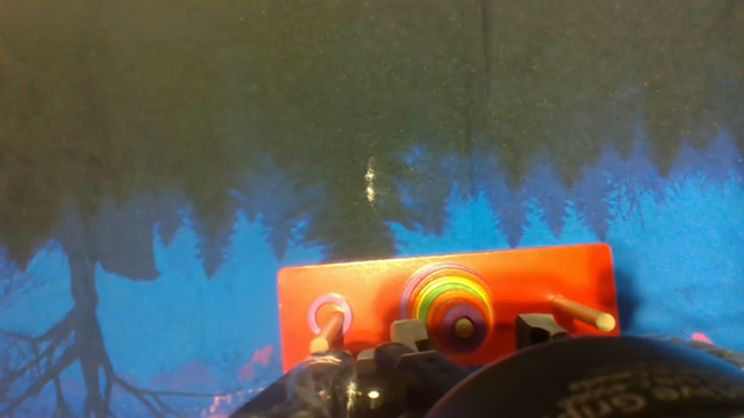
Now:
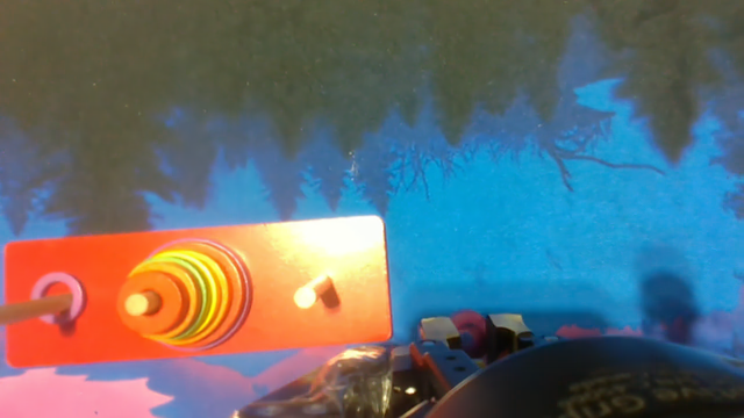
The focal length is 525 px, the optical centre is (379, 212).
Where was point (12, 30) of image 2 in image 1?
[265, 78]
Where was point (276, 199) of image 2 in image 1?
[504, 227]
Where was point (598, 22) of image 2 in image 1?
out of view
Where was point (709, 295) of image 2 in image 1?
out of view
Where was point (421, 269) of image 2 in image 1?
[639, 289]
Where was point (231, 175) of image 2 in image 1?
[466, 207]
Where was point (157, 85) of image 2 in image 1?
[398, 127]
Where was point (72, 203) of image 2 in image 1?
[327, 232]
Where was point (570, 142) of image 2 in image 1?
out of view
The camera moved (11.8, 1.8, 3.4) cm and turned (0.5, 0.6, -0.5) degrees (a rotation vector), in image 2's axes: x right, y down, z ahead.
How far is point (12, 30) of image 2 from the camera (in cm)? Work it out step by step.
In image 1: (265, 78)
Lens distortion: small
Without the rotation = (265, 78) rotated by (-0.5, -0.6, 0.5) degrees = (261, 82)
Parallax in x = 261 - 12 = 249 px
Pixels from centre = 261 - 379 = -118 px
Depth = (focal length * move right - pixels from centre * move ahead) / parallax = (525 * 11.8 - (-118) * 3.4) / 249 = (6195 - (-401.2)) / 249 = 6596.2 / 249 = 26.5 cm
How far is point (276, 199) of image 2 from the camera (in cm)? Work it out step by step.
In image 1: (504, 227)
Lens distortion: small
Without the rotation = (504, 227) rotated by (-0.5, -0.6, 0.5) degrees = (498, 233)
Parallax in x = 498 - 276 = 222 px
Pixels from centre = 498 - 379 = 119 px
Depth = (focal length * move right - pixels from centre * move ahead) / parallax = (525 * 11.8 - 119 * 3.4) / 222 = (6195 - 404.6) / 222 = 5790.4 / 222 = 26.1 cm
